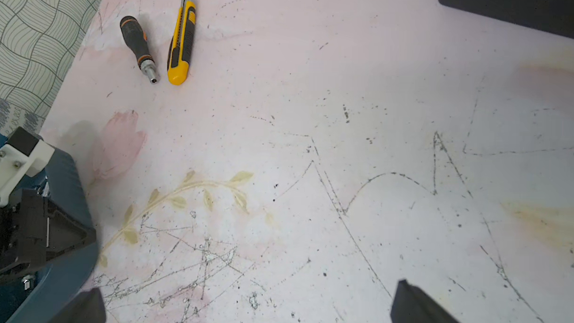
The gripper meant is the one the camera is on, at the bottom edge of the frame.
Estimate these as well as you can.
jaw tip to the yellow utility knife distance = 16.7 in.
